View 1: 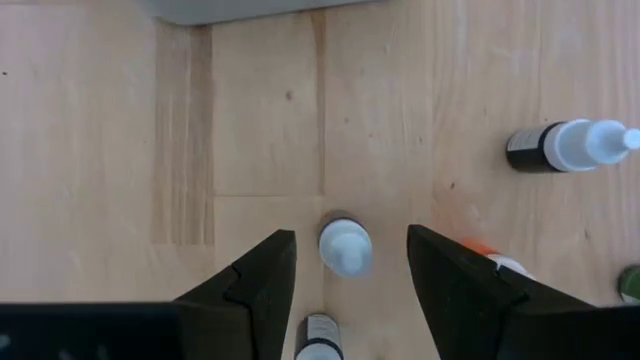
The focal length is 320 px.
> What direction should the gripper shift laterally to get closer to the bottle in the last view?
right
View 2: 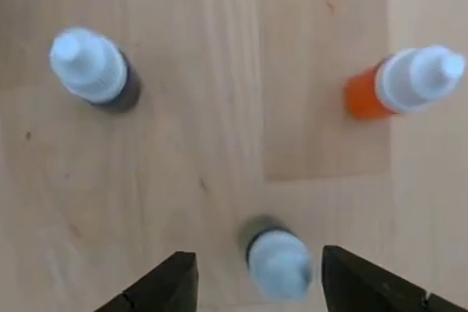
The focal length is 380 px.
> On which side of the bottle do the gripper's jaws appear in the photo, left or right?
right
